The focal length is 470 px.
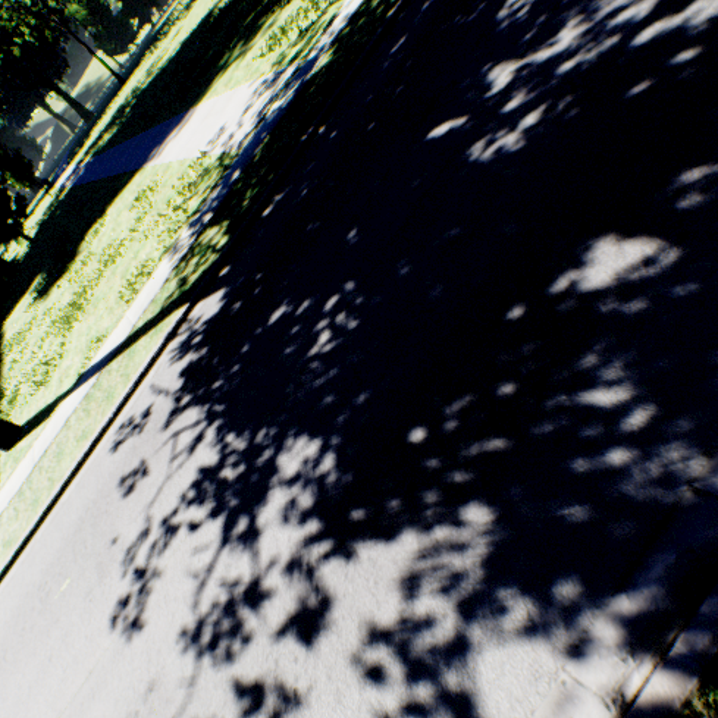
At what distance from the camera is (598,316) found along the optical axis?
156 inches

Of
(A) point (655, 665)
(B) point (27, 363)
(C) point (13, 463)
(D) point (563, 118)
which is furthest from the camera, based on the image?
(B) point (27, 363)

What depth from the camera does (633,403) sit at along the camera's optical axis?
11.3ft

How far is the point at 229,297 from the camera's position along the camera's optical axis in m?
8.45

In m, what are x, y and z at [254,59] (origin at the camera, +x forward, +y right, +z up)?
(16.74, -3.69, 10.26)

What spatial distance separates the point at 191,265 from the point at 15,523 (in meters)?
6.73

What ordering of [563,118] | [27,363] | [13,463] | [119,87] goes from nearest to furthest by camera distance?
[563,118] < [13,463] < [27,363] < [119,87]

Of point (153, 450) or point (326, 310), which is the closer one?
point (326, 310)

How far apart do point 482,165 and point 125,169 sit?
24.1 metres

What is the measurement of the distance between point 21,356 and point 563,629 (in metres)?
21.5

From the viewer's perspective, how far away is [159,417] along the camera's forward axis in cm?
777

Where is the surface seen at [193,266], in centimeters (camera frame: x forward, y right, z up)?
(1015, -367, 200)

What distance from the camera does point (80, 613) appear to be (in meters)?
6.18

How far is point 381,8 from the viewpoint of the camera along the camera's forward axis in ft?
35.4

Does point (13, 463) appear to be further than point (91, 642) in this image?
Yes

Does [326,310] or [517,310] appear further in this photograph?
[326,310]

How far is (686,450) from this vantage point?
3121 mm

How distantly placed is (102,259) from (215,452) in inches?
565

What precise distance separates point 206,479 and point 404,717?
3800mm

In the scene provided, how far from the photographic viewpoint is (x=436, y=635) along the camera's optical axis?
11.0 ft

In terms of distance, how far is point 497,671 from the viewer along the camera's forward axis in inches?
119

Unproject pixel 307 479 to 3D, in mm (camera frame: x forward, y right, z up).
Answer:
(4904, -566, -1295)

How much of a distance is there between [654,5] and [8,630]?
12.5 meters
